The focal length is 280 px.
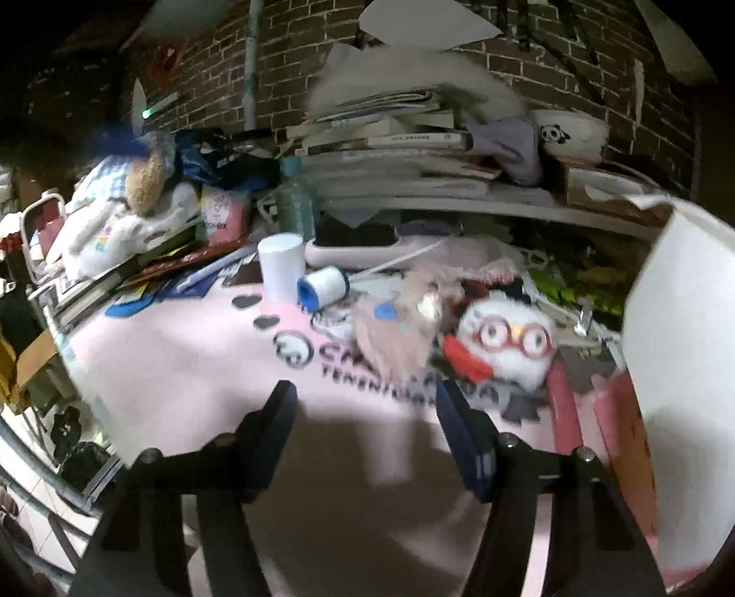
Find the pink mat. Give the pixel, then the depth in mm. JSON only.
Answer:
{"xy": [193, 381], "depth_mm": 162}

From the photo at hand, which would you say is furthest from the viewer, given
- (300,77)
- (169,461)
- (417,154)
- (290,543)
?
(300,77)

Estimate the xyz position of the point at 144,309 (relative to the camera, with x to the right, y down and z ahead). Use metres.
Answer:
(-0.237, -0.001, 0.229)

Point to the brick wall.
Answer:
(294, 59)

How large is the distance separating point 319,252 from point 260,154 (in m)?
0.345

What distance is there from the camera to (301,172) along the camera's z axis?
0.930 feet

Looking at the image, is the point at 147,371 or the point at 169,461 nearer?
the point at 169,461

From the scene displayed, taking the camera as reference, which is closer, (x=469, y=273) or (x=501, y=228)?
(x=469, y=273)

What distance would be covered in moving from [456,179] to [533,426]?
244 millimetres

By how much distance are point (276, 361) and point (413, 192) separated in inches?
8.56

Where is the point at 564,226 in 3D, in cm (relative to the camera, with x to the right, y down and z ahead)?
(26.8, -11.5, 30.1)

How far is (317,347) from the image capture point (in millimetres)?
197

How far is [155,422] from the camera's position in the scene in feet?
0.428

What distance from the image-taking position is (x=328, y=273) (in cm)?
22.7

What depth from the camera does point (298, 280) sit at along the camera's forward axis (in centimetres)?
23.4

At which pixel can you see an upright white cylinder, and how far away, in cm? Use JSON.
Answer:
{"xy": [281, 264], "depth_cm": 21.9}

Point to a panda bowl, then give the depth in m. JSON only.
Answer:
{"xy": [569, 131], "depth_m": 0.209}

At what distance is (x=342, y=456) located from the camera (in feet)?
0.421

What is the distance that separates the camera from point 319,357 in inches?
7.40

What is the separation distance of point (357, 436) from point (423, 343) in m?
0.066

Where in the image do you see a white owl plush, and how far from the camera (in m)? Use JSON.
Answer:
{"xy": [510, 344], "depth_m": 0.148}

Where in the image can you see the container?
(684, 367)

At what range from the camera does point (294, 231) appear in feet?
1.062
